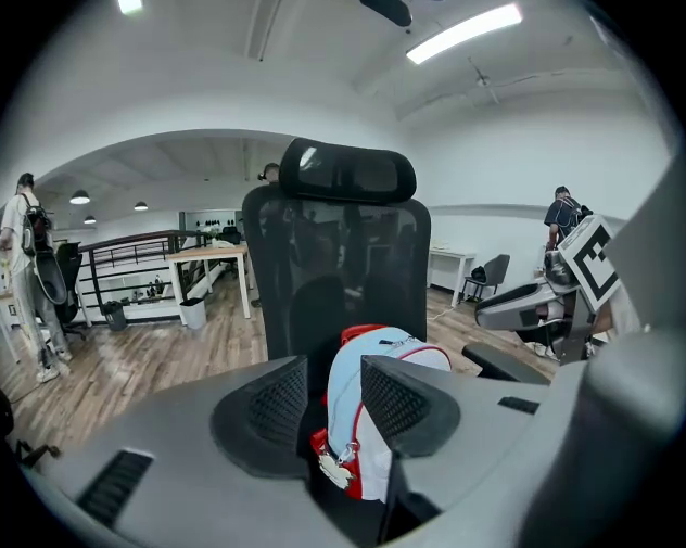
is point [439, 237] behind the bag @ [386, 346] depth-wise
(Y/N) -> Y.
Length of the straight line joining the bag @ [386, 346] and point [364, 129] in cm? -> 298 cm.
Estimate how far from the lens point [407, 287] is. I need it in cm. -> 44 cm.
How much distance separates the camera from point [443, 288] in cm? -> 271 cm.
